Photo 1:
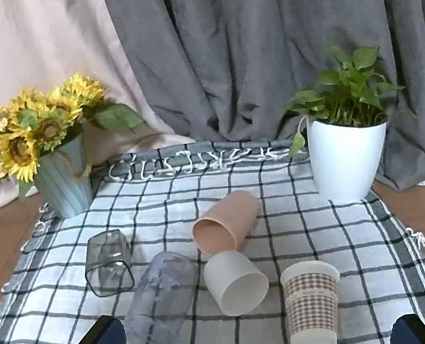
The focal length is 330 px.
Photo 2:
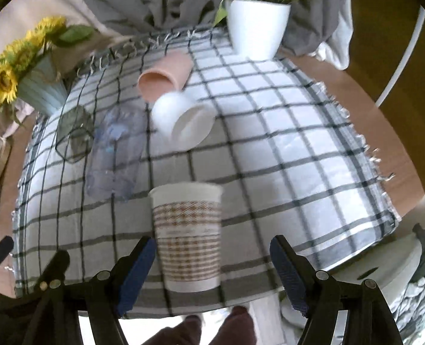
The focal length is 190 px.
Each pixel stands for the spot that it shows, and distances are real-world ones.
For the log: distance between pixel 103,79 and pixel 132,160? 34.8 cm.
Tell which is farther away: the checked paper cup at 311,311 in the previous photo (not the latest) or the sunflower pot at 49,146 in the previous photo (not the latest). The sunflower pot.
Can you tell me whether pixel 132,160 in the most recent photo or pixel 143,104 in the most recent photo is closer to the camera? Pixel 132,160 in the most recent photo.
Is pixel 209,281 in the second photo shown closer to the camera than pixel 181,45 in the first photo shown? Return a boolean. True
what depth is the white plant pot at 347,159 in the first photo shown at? 50.8 cm.
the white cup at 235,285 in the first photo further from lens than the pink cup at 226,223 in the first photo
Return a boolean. False
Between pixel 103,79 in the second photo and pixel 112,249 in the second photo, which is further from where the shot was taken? Pixel 103,79 in the second photo.
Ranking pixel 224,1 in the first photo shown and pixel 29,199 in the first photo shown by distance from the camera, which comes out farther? Pixel 29,199 in the first photo shown.
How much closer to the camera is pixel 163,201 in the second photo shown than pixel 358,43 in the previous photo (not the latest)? 37.1 cm.
